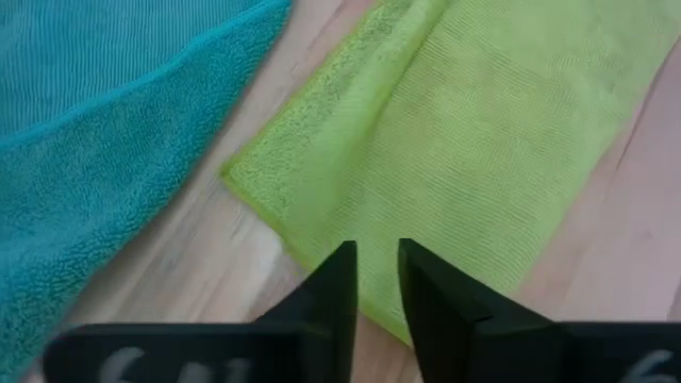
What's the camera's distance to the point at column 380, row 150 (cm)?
17.8 cm
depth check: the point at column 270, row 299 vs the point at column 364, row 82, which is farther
the point at column 364, row 82
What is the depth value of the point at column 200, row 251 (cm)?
16.3 cm
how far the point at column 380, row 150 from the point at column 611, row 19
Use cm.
16.2 cm
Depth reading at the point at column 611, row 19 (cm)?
20.1 cm
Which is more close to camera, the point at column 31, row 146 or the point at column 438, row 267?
the point at column 438, row 267
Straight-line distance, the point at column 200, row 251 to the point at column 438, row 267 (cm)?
12.2 cm
